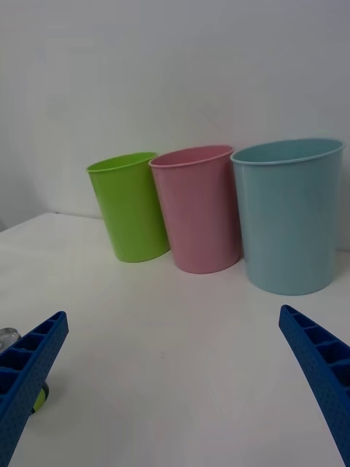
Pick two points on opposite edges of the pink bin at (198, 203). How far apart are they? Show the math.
Physical size ≈ 26.7 cm
Edge pixels: (190, 148), (201, 273)
Size in pixels = √((201 − 190)² + (273 − 148)²) = 125 px
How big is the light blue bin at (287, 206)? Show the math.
Physical size ≈ 26.7 cm
Edge pixels: (288, 140), (288, 294)
Size in pixels = 294 − 140 = 154 px
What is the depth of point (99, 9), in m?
0.641
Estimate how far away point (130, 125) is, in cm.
73.4
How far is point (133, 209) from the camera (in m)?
0.609
